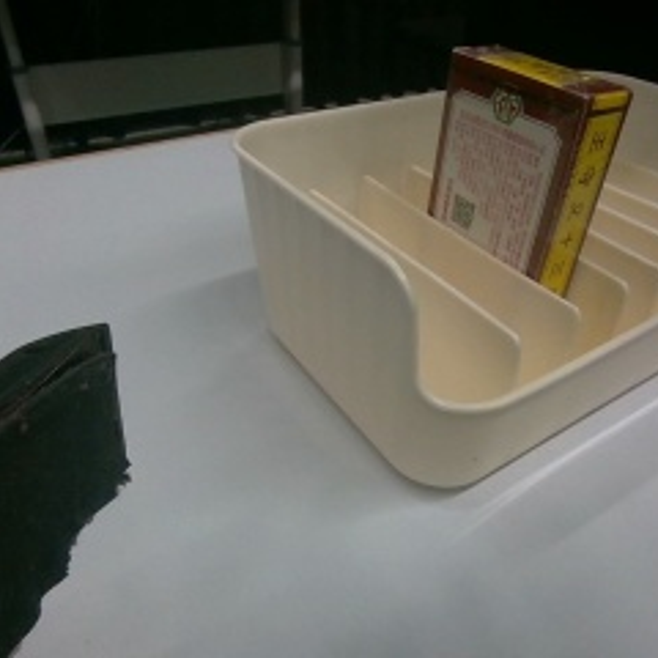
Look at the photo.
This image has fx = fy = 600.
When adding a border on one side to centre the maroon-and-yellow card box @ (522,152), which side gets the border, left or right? right
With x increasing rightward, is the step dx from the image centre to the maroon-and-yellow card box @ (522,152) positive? yes
